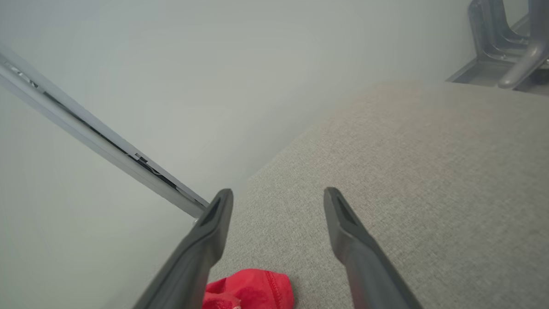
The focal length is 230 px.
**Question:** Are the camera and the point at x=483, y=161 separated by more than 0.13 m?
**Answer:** Yep.

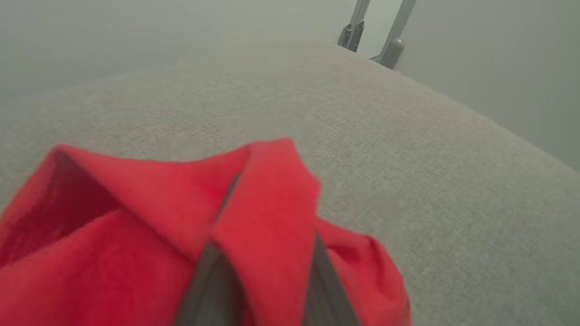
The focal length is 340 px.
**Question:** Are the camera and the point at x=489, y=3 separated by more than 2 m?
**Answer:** Nope.

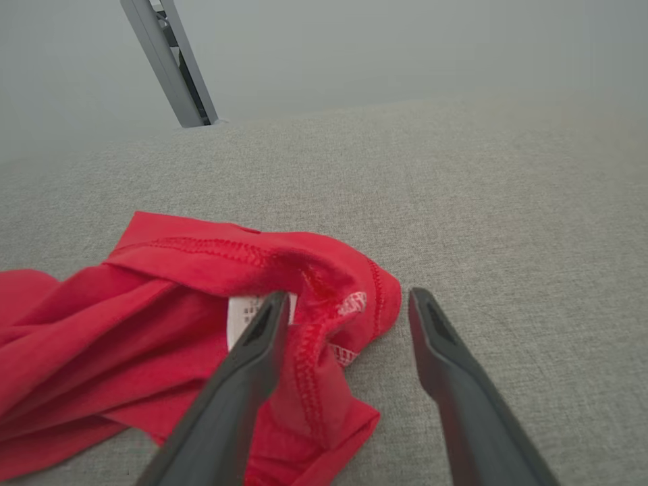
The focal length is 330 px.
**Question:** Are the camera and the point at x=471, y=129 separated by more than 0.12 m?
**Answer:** Yep.

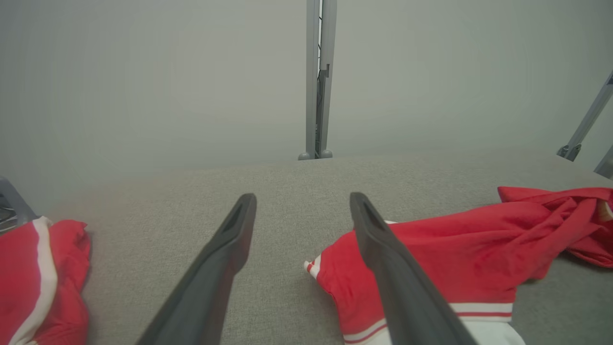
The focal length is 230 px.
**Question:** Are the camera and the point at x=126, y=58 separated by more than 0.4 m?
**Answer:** Yep.

